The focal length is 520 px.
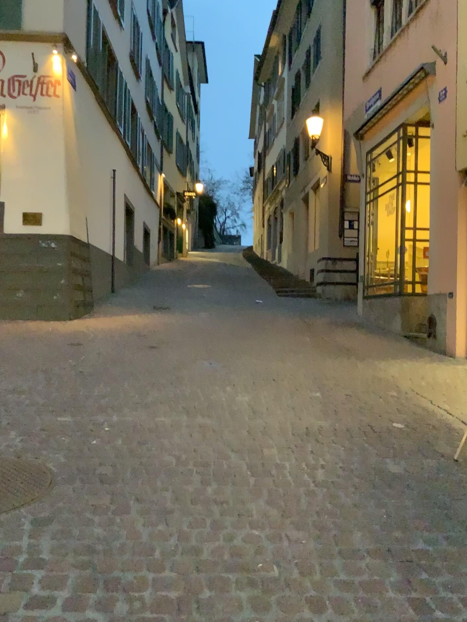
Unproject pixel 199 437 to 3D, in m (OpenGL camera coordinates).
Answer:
(-0.22, -0.88, -3.42)

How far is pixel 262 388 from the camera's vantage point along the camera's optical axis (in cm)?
473

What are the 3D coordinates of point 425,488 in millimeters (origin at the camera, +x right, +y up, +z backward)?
(1068, -1019, -2857)

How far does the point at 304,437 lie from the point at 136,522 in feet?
4.97

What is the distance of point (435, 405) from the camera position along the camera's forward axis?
4.36 meters

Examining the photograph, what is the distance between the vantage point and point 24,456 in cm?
296

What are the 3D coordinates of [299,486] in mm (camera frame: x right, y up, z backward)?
(360, -983, -2793)

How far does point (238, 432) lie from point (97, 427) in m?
0.96

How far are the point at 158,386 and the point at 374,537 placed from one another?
2.67 m

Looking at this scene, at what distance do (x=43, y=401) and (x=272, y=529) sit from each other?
2.37m

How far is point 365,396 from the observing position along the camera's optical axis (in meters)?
4.57

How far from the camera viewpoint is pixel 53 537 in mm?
2188

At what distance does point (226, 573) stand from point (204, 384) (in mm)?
2859

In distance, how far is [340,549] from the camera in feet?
7.31

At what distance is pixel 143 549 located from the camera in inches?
83.6

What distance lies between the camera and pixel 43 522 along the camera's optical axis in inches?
90.3

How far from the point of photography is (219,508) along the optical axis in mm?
2506
